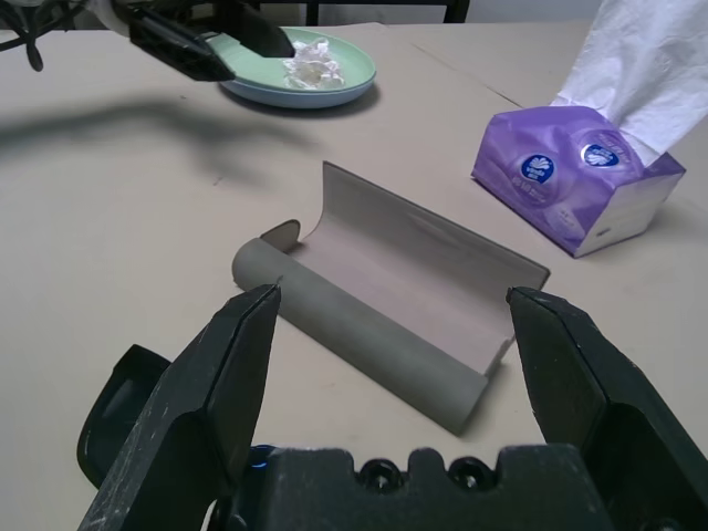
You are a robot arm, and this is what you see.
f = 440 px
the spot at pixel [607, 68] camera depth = 32.2 centimetres
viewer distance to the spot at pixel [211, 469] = 8.4 centimetres
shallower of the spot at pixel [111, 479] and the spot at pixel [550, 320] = the spot at pixel [111, 479]
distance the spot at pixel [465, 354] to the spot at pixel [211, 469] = 18.3 centimetres
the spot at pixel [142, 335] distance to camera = 22.6 centimetres
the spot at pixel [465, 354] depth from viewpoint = 24.3 centimetres
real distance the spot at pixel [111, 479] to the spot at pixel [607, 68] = 38.8 centimetres
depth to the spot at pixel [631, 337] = 27.0 centimetres
